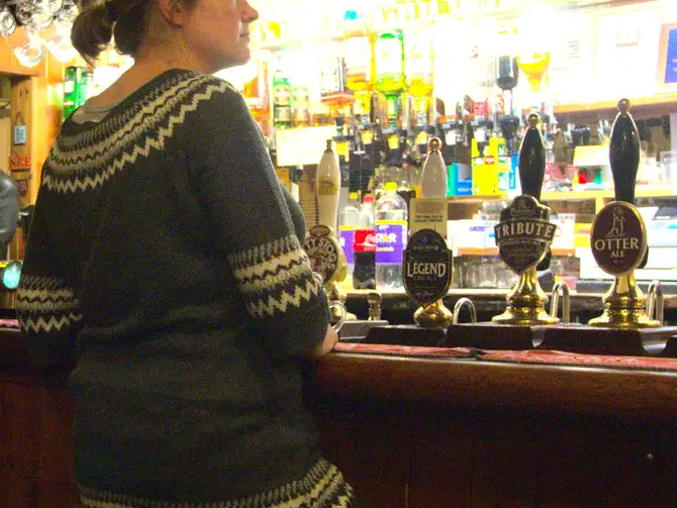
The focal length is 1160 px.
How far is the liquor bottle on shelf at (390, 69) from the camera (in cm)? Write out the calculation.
Edges: (398, 29), (397, 120)
Actual size ≈ 37.9 cm
Size in the image = √((398 - 397)² + (120 - 29)²) = 91 px
Depth = focal length · actual size / size in the image = 1160 · 37.9 / 91 = 483.1 cm
